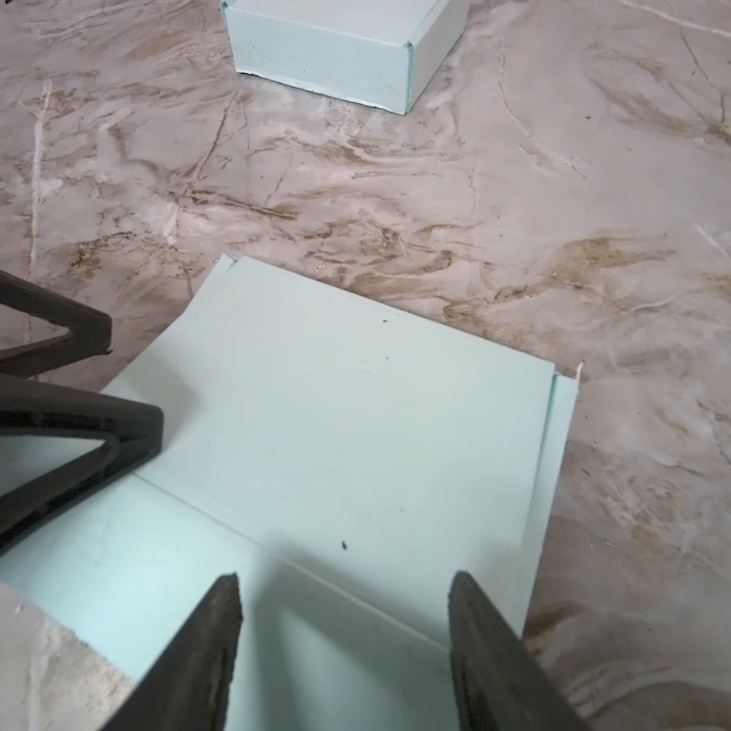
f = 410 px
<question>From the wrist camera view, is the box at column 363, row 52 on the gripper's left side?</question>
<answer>no</answer>
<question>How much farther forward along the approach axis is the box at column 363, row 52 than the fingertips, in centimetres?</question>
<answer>26.4 cm</answer>
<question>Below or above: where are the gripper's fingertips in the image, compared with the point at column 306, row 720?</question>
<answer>above</answer>
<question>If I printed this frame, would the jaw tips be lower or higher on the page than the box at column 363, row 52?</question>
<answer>lower</answer>
